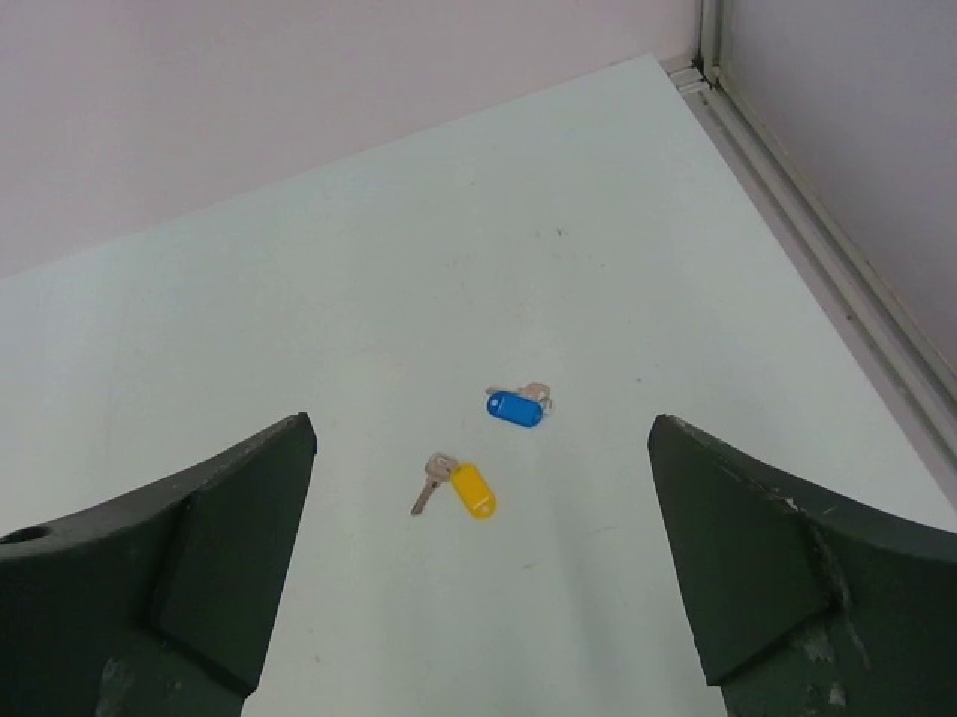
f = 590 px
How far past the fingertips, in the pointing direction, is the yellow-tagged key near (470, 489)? around 12.5 cm
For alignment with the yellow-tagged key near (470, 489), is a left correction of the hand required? yes
